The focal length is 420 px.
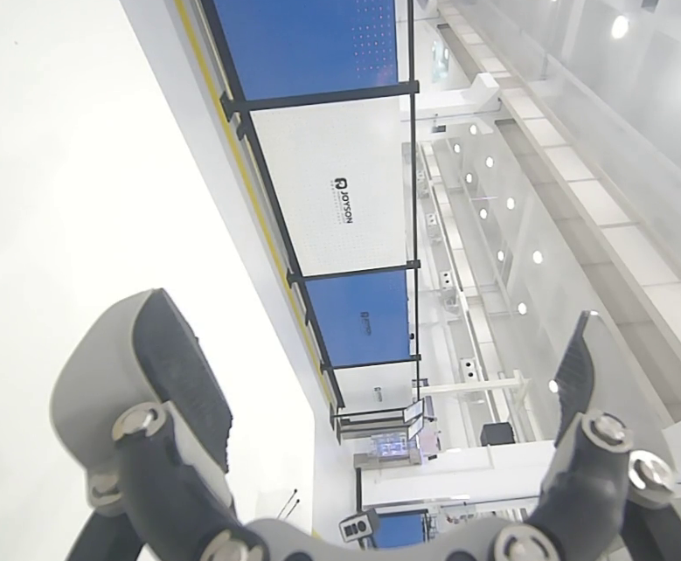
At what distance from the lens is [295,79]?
2237 mm

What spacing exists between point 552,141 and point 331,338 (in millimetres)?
3824

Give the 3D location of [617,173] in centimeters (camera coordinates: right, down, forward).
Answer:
(309.8, -120.4, 415.8)

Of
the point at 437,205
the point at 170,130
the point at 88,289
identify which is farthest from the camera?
the point at 437,205

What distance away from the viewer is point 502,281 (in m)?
6.137

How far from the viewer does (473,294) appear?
6.255 metres

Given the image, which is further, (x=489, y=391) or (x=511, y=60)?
(x=511, y=60)

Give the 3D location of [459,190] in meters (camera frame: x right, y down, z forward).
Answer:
(2.062, -1.555, 6.678)

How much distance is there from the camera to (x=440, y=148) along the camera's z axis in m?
6.796

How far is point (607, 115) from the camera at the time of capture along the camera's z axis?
421.9 centimetres

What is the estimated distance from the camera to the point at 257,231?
2.456 metres

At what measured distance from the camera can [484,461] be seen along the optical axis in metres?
4.020

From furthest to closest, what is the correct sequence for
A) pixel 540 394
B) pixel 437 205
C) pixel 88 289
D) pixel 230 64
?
pixel 437 205 → pixel 540 394 → pixel 230 64 → pixel 88 289

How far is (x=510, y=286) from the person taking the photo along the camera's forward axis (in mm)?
5676

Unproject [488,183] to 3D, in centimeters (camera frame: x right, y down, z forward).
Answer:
(243.6, -159.8, 631.8)

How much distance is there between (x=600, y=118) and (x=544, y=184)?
925 millimetres

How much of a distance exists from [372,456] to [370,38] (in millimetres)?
3943

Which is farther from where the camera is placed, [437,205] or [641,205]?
[437,205]

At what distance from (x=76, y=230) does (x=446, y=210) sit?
6758 millimetres

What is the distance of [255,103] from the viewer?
7.257ft

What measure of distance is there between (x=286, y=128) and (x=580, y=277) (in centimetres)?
377.7

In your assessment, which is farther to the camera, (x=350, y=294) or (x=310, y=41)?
(x=350, y=294)

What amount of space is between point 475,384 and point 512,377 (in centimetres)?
58.0
